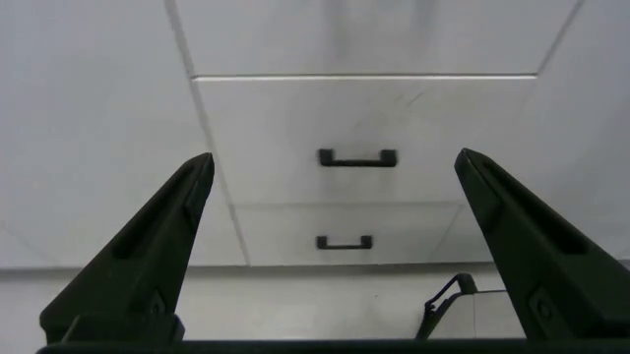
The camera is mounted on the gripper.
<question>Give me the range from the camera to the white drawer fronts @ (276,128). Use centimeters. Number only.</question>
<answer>37.4</answer>
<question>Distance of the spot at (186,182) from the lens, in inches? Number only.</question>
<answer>4.1</answer>
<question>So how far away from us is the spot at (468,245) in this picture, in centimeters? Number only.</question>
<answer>57.5</answer>
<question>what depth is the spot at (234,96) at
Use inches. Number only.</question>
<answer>13.5</answer>
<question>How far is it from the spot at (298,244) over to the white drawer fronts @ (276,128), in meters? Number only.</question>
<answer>0.248</answer>
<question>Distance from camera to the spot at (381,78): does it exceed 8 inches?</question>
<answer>yes</answer>
